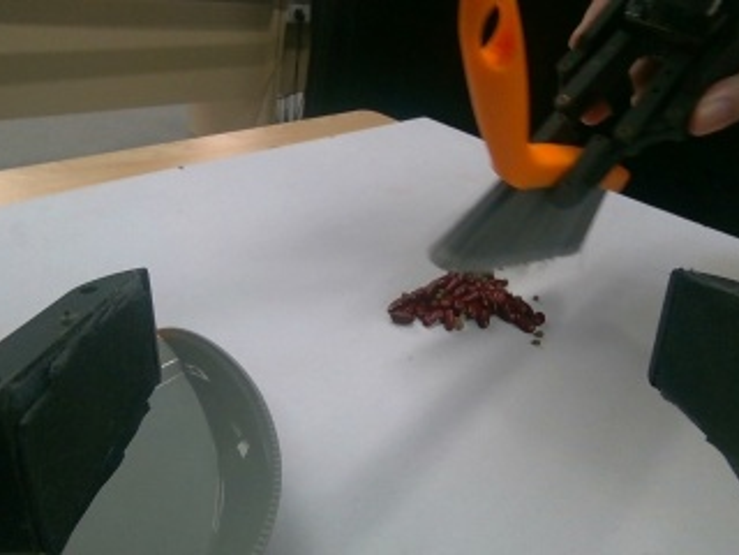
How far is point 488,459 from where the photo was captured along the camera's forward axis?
0.787 ft

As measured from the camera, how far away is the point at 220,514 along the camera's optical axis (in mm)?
187

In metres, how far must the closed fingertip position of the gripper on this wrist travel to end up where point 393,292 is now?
0.229

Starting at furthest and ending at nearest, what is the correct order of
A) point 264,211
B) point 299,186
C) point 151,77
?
point 151,77 > point 299,186 > point 264,211

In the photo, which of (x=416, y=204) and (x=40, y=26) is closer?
(x=416, y=204)

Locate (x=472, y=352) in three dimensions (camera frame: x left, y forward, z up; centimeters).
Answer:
(-6.1, 30.4, -4.5)

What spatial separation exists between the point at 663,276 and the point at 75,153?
159.9 centimetres

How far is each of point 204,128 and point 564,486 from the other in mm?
1774

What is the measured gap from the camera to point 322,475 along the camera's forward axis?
0.215 meters

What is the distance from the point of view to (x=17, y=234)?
1.038 ft

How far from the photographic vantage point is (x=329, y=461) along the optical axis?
0.728ft

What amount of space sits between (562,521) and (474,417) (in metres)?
0.061

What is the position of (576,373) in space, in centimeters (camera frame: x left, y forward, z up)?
(-12.4, 30.5, -5.8)

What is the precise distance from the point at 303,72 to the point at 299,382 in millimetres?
1848

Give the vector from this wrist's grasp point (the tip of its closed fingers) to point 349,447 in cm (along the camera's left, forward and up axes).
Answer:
(1.5, 11.7, -7.2)

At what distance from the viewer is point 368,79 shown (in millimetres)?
1391

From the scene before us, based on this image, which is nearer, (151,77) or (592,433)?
(592,433)

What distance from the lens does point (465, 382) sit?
281 millimetres

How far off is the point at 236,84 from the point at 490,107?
1.736 m

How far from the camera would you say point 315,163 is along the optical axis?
1.678ft

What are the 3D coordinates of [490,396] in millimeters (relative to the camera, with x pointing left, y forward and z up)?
(-66, 275, -65)

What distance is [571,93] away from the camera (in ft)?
0.918

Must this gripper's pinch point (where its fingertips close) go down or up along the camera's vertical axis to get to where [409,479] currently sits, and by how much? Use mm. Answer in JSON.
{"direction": "down", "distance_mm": 83}

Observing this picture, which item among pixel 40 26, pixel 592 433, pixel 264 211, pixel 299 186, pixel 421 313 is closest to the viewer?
pixel 592 433

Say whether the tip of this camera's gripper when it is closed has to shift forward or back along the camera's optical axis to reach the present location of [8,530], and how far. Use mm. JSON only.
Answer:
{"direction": "back", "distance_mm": 56}

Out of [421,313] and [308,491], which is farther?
[421,313]
